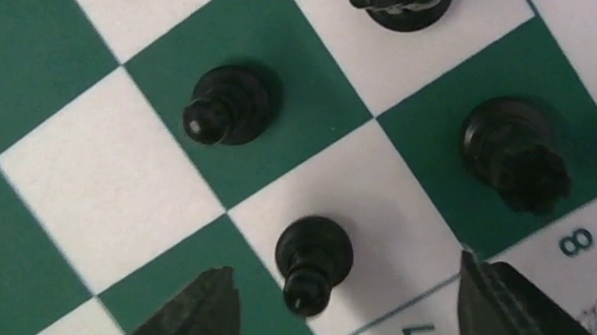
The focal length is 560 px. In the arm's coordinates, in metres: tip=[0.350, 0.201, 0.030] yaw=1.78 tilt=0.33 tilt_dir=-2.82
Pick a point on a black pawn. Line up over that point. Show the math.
Black pawn: pixel (313, 251)
Where the gripper would land: (365, 253)
Error right in the image ≈ -0.009 m
Error up in the image ≈ 0.004 m
Image right, in the arm's axes = (cos(yaw), sin(yaw)) = (cos(1.78), sin(1.78)) = (-0.208, 0.978)
Image up, in the arm's axes = (-sin(yaw), cos(yaw)) = (-0.978, -0.208)
Move = error right × image right + error up × image up = -0.009 × (-0.208, 0.978) + 0.004 × (-0.978, -0.208) = (-0.002, -0.010) m
Goal = tip + move = (0.350, 0.201) + (-0.002, -0.010) = (0.348, 0.191) m
Length of the move = √((-0.002)² + (-0.010)²) = 0.010 m
Already lined up (within 0.02 m)? 0.010 < 0.02, so yes
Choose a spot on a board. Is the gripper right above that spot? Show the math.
Board: pixel (18, 209)
Where the gripper would land: (365, 253)
Error right in the image ≈ -0.076 m
Error up in the image ≈ 0.008 m
Image right, in the arm's axes = (cos(yaw), sin(yaw)) = (cos(1.78), sin(1.78)) = (-0.208, 0.978)
Image up, in the arm's axes = (-sin(yaw), cos(yaw)) = (-0.978, -0.208)
Move = error right × image right + error up × image up = -0.076 × (-0.208, 0.978) + 0.008 × (-0.978, -0.208) = (0.008, -0.076) m
Goal = tip + move = (0.350, 0.201) + (0.008, -0.076) = (0.358, 0.125) m
Length of the move = √(0.008² + (-0.076)²) = 0.076 m
Lined up (within 0.02 m)? 0.076 ≥ 0.02, so no
